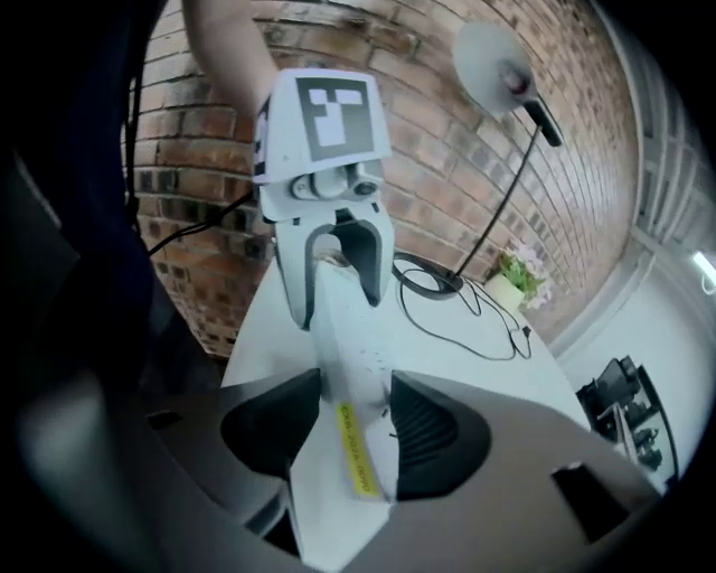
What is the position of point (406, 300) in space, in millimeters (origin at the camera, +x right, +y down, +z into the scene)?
(80, 25, 261)

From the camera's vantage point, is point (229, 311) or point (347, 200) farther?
point (229, 311)

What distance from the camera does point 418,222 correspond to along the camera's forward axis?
14.18 inches

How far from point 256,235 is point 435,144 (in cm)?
41.1

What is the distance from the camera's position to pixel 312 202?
11.7 centimetres

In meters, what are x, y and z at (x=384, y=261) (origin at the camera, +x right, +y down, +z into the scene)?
(0.028, -0.024, 0.167)

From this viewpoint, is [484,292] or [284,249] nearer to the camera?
[284,249]

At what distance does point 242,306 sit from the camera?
445 millimetres

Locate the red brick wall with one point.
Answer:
[448,124]

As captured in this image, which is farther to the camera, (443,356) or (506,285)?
(506,285)

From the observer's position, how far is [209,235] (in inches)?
11.95

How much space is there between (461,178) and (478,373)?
0.377 meters

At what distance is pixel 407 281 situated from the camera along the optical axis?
0.293 meters

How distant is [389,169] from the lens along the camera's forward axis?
0.283 m

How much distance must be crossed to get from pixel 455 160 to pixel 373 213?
297mm

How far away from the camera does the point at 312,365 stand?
0.431 ft

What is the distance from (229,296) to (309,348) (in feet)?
1.380

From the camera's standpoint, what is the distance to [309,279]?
133mm
